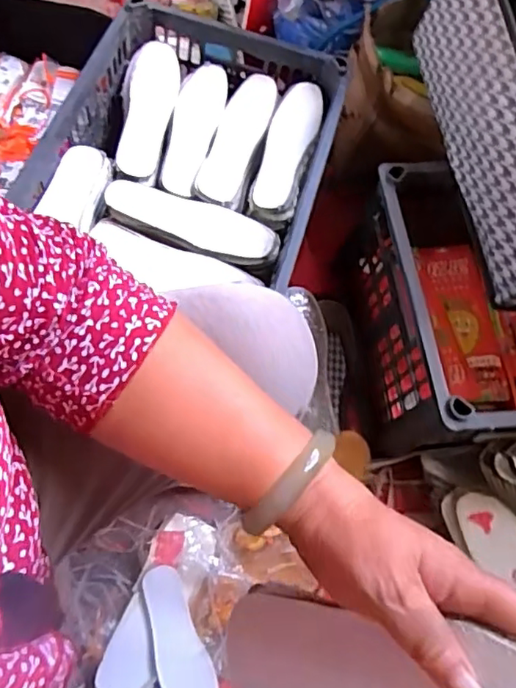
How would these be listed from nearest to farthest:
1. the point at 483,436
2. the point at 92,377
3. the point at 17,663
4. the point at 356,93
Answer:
the point at 17,663 → the point at 92,377 → the point at 483,436 → the point at 356,93

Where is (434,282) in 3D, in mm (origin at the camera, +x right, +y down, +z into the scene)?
(271, -102, 913)

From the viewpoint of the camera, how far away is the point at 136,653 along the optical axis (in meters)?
0.746

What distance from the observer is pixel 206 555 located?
30.64 inches

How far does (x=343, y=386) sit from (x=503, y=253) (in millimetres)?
314

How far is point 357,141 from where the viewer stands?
0.914 metres

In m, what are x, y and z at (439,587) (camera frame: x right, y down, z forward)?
(0.084, 0.113, 0.299)

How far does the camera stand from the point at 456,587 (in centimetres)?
29.9

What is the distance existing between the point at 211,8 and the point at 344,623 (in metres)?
1.136

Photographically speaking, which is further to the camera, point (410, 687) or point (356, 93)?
point (356, 93)

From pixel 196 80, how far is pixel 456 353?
570 millimetres

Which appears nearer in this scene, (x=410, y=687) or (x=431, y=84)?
(x=410, y=687)

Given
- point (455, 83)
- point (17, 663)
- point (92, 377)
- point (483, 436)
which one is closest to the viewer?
point (17, 663)

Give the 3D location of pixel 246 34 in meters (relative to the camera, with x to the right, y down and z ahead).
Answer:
(-0.016, -0.449, 0.780)

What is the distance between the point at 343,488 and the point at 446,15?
0.629m

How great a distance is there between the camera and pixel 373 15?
2.742 ft

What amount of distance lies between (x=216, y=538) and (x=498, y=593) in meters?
0.548

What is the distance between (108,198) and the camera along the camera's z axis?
73.6 cm

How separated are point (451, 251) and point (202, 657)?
68.0 centimetres

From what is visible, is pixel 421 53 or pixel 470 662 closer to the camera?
pixel 470 662

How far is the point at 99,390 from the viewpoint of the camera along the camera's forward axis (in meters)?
0.335

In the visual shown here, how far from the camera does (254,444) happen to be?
32.9 cm

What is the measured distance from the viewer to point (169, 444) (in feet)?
1.105
